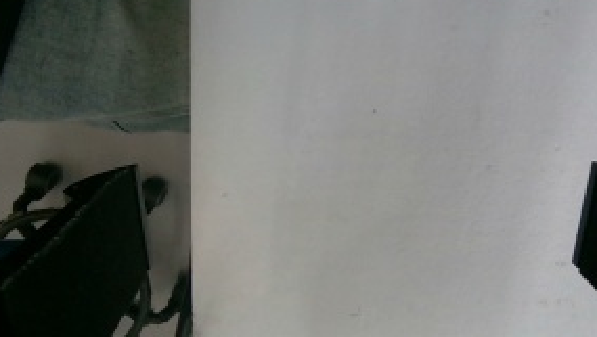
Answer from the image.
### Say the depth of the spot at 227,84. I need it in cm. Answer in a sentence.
Along the camera's viewing axis, the spot at 227,84 is 24.3cm out.

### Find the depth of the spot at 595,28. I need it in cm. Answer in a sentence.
From where the picture was taken, the spot at 595,28 is about 23.3cm away.

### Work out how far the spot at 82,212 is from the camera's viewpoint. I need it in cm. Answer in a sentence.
In this image, the depth of the spot at 82,212 is roughly 7.6cm.

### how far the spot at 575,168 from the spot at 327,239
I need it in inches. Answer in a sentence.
In the real scene, the spot at 575,168 and the spot at 327,239 are separated by 5.8in, point to point.

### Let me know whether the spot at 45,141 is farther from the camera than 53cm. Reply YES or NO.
YES

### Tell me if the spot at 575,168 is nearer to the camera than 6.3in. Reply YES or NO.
NO

